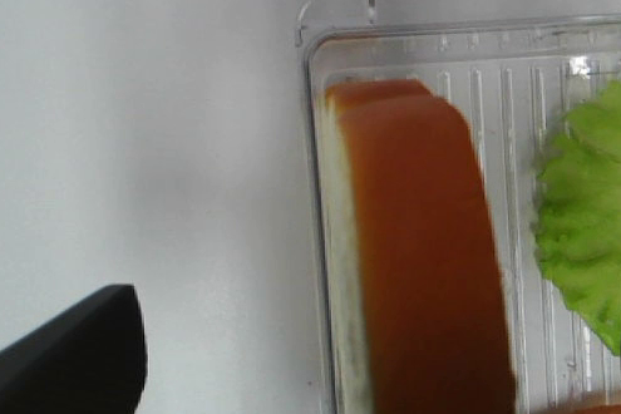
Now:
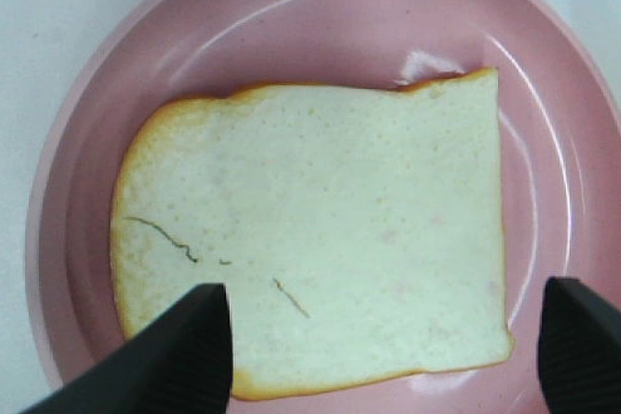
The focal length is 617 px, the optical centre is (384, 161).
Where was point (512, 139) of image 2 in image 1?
out of view
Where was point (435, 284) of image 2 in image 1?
out of view
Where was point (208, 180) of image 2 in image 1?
out of view
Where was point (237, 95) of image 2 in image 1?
out of view
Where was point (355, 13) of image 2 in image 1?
out of view
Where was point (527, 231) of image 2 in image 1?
out of view
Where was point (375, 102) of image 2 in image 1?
out of view
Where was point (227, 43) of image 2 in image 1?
out of view
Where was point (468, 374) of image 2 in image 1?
out of view
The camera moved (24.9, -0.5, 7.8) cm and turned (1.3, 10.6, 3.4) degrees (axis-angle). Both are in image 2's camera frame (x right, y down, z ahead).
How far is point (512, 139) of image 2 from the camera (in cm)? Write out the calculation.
In image 1: out of view, so can't triangulate
Depth by eye ~ 24.5 cm
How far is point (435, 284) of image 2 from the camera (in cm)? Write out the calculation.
In image 1: out of view, so can't triangulate
Depth by eye ~ 21.5 cm
